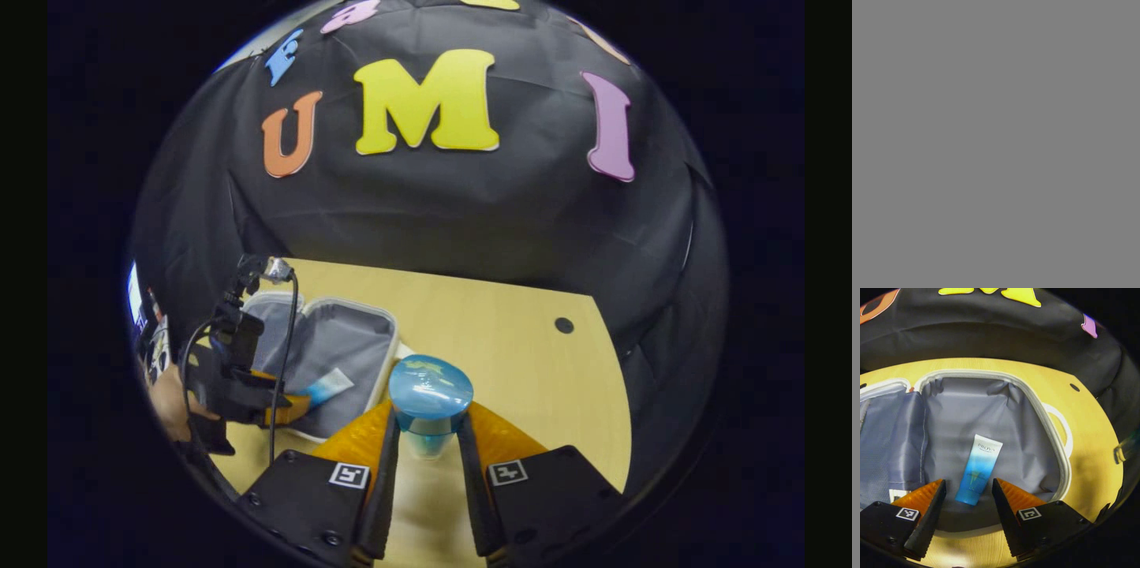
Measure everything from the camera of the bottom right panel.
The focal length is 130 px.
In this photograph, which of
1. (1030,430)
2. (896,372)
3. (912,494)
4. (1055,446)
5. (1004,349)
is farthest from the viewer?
(1004,349)

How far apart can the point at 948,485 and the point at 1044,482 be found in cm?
14.6

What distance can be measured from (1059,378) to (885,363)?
0.738 meters

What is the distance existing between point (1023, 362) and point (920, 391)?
1.515ft

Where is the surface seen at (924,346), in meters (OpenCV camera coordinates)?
(-0.236, -0.327, 0.276)

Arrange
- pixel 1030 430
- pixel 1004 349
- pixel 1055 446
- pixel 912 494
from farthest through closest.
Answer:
pixel 1004 349 > pixel 1030 430 > pixel 1055 446 > pixel 912 494

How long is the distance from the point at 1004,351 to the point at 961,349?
0.163m

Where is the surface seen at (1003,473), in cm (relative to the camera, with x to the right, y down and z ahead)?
(0.9, 8.2, 18.4)

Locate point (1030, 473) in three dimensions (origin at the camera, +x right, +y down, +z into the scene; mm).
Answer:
(53, 81, 184)

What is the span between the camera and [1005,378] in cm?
23.8

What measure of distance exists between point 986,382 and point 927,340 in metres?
0.301

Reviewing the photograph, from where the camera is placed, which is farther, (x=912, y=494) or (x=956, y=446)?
(x=956, y=446)

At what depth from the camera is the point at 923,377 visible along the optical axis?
18.0 cm

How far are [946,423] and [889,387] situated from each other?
6.15 inches

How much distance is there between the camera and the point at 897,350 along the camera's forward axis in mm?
232

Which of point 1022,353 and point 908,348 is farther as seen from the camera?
point 1022,353

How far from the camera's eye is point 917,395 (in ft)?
0.510

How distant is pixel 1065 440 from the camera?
28.4 cm

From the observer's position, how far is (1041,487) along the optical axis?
166 millimetres

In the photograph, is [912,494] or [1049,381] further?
[1049,381]

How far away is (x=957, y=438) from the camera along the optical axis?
198 mm

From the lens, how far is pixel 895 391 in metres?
0.169

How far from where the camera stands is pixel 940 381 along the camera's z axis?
21.2cm
